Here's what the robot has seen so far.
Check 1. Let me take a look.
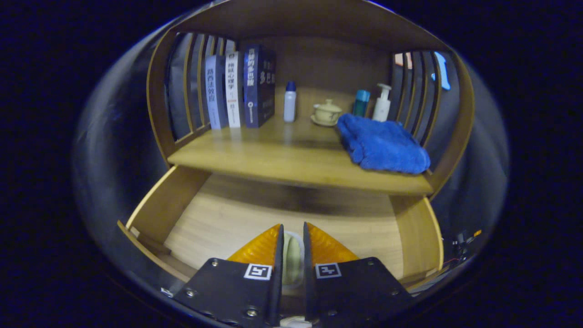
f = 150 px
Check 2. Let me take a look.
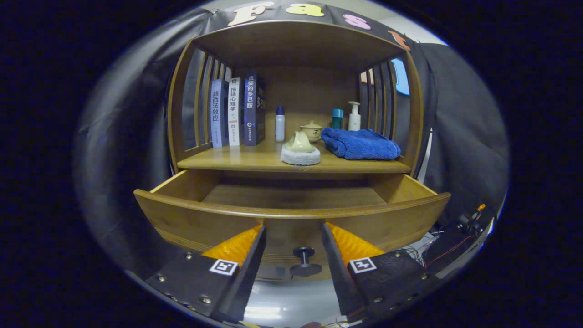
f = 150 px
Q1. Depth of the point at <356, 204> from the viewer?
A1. Roughly 345 mm

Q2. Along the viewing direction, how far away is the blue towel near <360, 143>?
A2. Roughly 299 mm

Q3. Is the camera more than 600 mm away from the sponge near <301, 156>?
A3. No

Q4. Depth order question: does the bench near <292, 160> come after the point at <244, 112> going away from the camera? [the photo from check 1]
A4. No

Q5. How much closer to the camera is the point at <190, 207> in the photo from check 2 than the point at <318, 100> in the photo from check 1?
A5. 309 mm

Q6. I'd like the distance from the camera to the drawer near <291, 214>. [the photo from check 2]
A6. Roughly 132 mm

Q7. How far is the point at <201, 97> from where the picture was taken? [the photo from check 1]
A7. Roughly 277 mm

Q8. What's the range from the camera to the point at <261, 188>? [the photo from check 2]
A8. Roughly 410 mm

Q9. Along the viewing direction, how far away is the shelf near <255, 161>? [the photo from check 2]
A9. Roughly 285 mm

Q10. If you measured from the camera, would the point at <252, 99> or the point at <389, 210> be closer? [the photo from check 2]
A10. The point at <389, 210>

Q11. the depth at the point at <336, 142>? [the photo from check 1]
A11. Roughly 312 mm

